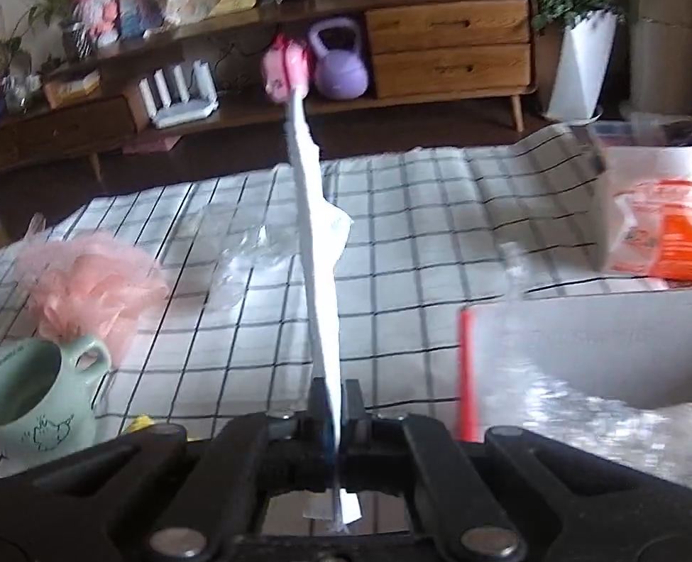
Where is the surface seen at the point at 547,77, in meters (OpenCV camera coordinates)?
(0.640, -0.638, 1.499)

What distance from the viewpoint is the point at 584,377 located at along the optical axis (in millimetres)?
275

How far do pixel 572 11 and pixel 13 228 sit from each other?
2.02 metres

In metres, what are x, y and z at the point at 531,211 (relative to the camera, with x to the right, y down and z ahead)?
(0.176, -0.065, 0.475)

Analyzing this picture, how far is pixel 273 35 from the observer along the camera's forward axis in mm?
1711

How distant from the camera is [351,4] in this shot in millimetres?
1426

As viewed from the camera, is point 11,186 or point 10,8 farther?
point 11,186

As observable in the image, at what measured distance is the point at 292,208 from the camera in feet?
1.79

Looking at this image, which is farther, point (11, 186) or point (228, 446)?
point (11, 186)

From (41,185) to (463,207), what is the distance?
1.98 m

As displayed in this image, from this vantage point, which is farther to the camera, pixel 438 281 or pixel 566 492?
pixel 438 281

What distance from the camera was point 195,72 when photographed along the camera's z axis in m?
1.69

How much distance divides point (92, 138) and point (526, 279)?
5.711 ft

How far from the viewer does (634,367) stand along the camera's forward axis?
0.27 metres

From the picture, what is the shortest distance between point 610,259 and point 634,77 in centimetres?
150.3

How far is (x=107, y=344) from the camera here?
377 mm

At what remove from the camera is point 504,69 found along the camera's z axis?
1465 millimetres

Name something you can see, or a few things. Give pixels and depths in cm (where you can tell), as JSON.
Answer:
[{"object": "sheet", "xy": [323, 280]}, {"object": "red box", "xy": [667, 344], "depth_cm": 25.5}]
